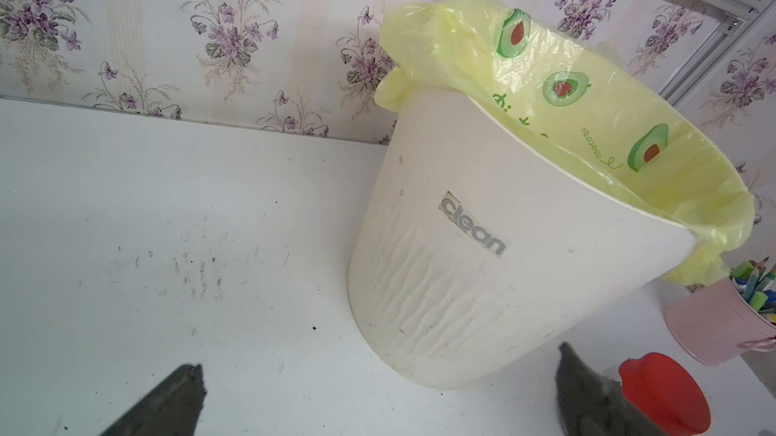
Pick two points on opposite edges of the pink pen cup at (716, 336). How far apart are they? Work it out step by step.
Physical size: about 11.2 cm
Edges: (697, 359), (746, 303)
Apparent size = sqrt((746 - 697)^2 + (359 - 303)^2) = 74 px
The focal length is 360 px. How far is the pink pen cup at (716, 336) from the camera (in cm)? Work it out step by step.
Depth = focal length * physical size / apparent size = 360 * 11.2 / 74 = 54.5 cm
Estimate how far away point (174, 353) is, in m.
0.337
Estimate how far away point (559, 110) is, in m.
0.393
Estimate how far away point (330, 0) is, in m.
0.502
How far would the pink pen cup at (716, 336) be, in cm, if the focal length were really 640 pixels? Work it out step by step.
Depth = focal length * physical size / apparent size = 640 * 11.2 / 74 = 96.9 cm
